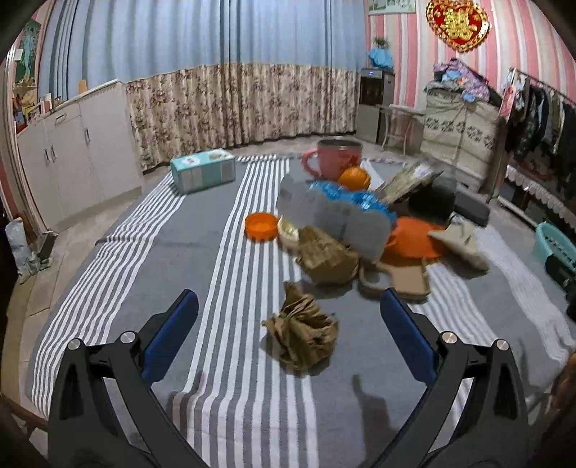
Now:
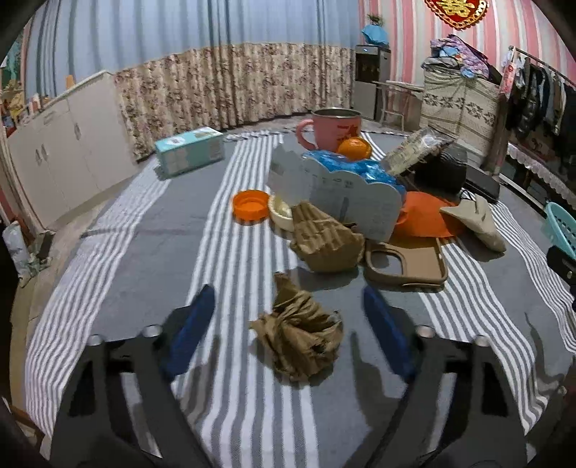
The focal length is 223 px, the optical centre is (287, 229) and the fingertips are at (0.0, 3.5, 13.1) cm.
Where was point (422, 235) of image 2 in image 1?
[410, 255]
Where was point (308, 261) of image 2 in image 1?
[311, 274]
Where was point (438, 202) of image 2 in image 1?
[427, 227]
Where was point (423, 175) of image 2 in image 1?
[415, 202]
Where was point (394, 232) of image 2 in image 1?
[384, 253]
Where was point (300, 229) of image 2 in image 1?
[305, 248]
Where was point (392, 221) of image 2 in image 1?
[383, 244]
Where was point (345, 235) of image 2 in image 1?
[342, 254]
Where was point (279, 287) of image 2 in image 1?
[287, 293]
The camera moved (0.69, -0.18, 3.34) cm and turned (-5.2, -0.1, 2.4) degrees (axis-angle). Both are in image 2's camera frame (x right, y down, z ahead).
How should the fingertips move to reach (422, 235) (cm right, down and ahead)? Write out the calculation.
Match in image 1: (410, 255)
Lens distortion: too large to triangulate
Estimated depth ≈ 17.8 cm
Right of the camera ≈ 12.4 cm
Down from the camera ≈ 0.6 cm
From the fingertips = (right, down, depth) − fingertips = (12.4, 0.6, 17.8) − (0.0, 3.5, 13.1) = (12.4, -2.9, 4.7) cm
Would the fingertips close on that exact spot? no
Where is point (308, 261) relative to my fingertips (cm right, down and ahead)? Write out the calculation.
Match in image 1: (311, 274)
Lens distortion: small
Without the rotation = (311, 274) rotated by (5.2, 0.1, -2.4) degrees = (312, 252)
Shift in y = 252 − 261 = -9 px, too small to triangulate
Estimated depth ≈ 15.2 cm
Right of the camera = (x − centre x) × depth / focal length = (308 − 287) × 15.2 / 223 = 1.4 cm
Down from the camera = (y − centre y) × depth / focal length = (261 − 229) × 15.2 / 223 = 2.2 cm
From the fingertips = (right, down, depth) − fingertips = (1.4, 2.2, 15.2) − (0.0, 3.5, 13.1) = (1.4, -1.3, 2.1) cm
Would the fingertips close on that exact spot? no
